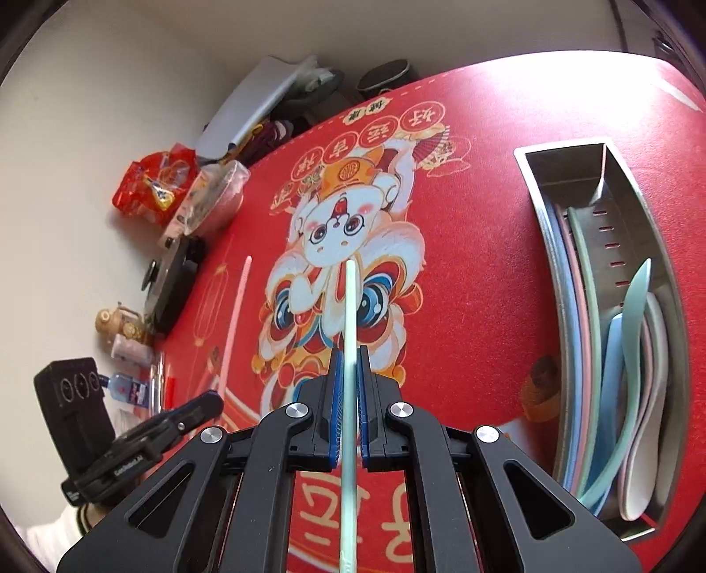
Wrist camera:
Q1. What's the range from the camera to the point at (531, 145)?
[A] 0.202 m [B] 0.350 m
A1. [A] 0.202 m

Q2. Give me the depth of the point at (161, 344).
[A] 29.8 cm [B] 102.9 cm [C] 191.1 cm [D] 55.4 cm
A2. [D] 55.4 cm

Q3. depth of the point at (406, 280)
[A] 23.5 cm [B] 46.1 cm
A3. [A] 23.5 cm

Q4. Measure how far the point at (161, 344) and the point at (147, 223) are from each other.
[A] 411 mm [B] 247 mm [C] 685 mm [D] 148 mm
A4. [A] 411 mm

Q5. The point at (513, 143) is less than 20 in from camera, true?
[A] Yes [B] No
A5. [A] Yes

